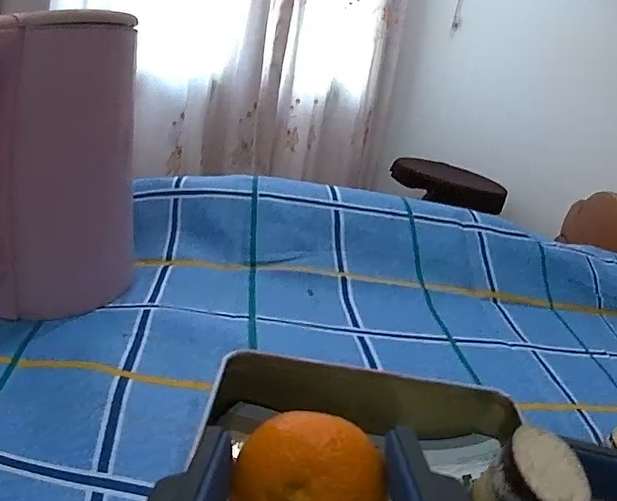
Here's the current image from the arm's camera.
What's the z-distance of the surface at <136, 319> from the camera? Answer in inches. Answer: 11.4 in.
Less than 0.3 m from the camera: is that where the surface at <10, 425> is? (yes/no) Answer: Yes.
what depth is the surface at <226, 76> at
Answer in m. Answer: 1.318 m.
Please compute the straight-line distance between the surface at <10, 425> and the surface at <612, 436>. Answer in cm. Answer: 34.8 cm.
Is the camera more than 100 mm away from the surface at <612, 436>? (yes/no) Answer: Yes.
